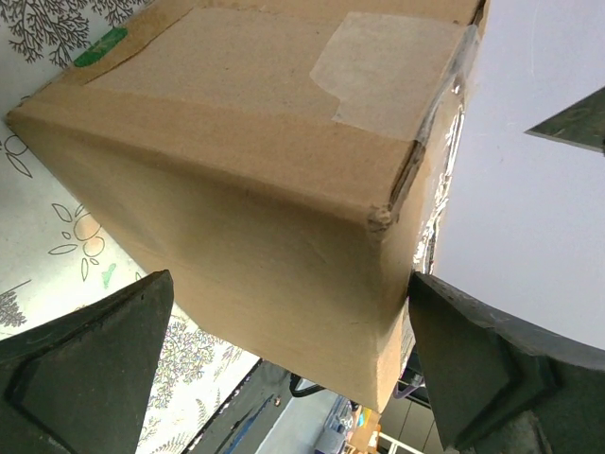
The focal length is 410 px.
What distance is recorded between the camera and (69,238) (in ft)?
0.499

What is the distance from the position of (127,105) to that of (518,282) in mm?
739

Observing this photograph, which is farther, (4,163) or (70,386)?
(4,163)

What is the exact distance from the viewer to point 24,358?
68mm

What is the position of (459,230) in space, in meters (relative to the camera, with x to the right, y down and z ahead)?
(0.276, 0.006, 0.716)

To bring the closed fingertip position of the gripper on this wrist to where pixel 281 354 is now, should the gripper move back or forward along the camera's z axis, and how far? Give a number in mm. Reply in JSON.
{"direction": "forward", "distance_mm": 35}

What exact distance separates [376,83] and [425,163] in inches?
0.98

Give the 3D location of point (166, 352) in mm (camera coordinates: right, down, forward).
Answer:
(-78, 72, 231)

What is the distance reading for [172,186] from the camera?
4.05 inches

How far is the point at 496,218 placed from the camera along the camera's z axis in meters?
0.678

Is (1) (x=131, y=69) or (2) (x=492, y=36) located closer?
(1) (x=131, y=69)

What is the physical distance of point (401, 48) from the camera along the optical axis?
0.107 meters

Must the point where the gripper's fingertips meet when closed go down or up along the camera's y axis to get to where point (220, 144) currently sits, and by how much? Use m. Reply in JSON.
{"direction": "up", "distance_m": 0.040}

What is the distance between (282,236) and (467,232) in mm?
680

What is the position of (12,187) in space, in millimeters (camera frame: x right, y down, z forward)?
(-93, -13, 128)

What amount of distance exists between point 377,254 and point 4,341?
7.8 cm

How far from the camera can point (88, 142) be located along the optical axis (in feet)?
0.351

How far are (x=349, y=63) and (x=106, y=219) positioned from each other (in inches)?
4.18

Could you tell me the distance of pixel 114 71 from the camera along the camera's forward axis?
0.122 m

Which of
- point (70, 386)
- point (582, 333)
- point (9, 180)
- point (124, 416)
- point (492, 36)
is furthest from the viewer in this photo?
point (582, 333)

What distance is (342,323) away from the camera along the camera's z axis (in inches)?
4.81

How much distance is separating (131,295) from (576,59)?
2.125ft

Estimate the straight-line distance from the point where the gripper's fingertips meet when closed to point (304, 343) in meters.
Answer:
0.026

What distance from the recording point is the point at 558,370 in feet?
0.218

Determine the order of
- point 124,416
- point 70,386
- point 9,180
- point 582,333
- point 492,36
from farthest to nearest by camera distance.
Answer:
point 582,333 > point 492,36 > point 9,180 > point 124,416 > point 70,386

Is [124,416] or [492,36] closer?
[124,416]

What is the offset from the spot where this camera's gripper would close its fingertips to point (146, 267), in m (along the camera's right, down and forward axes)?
(-0.065, -0.002, 0.031)
